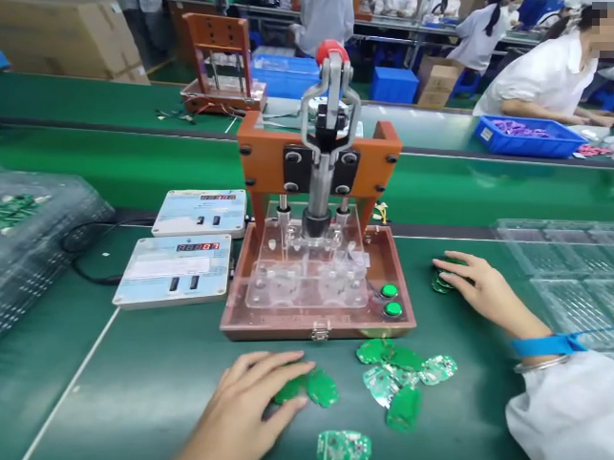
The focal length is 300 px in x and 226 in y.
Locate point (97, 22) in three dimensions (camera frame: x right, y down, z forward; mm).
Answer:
(-1063, -1418, 1554)

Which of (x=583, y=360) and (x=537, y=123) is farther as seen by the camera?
(x=537, y=123)

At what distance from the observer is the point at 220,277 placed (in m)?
0.394

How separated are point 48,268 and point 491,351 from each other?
566mm

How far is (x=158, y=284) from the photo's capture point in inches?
15.16

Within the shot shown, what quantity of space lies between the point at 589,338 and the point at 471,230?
24.8cm

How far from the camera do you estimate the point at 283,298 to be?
0.313m

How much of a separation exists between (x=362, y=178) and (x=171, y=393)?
327 mm

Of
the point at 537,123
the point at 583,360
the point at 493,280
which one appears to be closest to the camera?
the point at 583,360

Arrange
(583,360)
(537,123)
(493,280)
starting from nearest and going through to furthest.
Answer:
(583,360)
(493,280)
(537,123)

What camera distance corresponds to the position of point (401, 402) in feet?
1.011

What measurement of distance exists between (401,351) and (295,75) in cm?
201.7

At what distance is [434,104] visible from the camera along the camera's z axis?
9.777ft

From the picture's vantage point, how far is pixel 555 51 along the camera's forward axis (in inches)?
33.04

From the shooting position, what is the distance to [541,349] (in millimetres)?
292

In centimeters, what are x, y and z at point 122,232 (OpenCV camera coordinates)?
(-26.6, 0.0, 47.4)

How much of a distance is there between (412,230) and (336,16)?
10.137 ft

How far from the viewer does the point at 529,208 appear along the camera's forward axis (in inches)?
60.11

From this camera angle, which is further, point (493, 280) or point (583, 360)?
point (493, 280)

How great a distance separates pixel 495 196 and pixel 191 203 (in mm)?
1623

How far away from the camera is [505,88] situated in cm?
94.2

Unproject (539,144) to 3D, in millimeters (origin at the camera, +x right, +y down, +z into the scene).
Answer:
(616, -302, 697)
